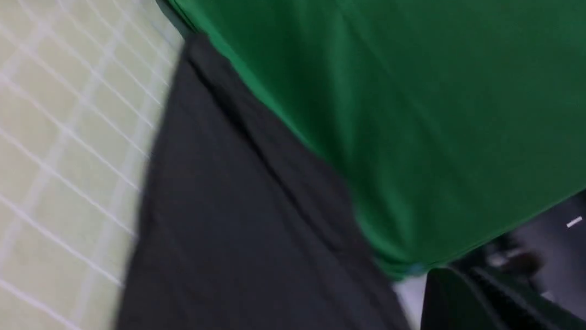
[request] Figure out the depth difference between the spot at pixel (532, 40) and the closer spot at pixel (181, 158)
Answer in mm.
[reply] 273 millimeters
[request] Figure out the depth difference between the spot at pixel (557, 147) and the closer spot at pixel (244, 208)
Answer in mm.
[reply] 313 millimeters
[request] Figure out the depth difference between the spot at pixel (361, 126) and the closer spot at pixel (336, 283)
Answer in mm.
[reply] 134 millimeters
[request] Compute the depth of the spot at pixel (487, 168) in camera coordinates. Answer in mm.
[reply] 794 millimeters
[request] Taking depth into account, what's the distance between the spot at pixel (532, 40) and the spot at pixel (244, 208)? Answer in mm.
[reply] 465 millimeters
